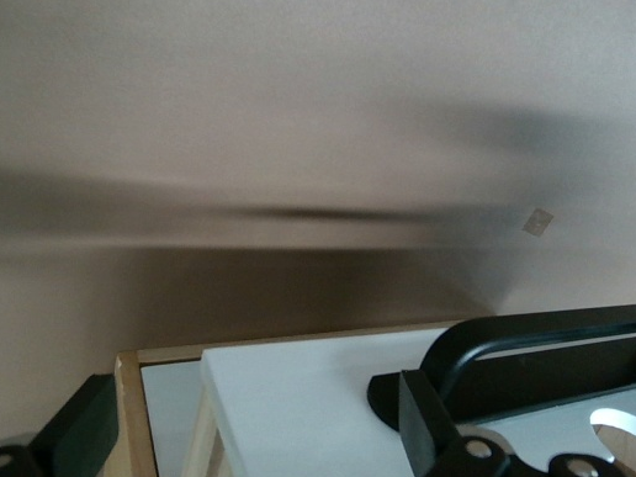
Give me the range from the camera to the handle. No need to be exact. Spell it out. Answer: seven inches
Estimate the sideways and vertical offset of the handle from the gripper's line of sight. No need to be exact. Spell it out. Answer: right three inches, up zero inches
